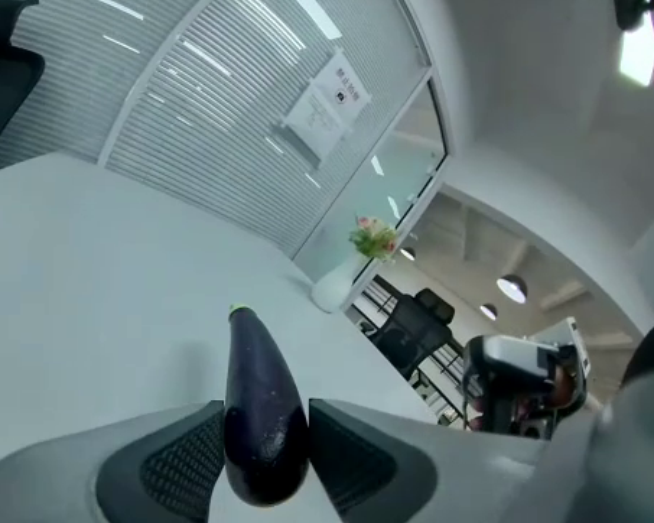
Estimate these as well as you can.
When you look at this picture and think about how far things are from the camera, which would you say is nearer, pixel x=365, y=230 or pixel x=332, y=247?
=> Pixel x=365, y=230
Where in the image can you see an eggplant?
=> x=262, y=398
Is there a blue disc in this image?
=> No
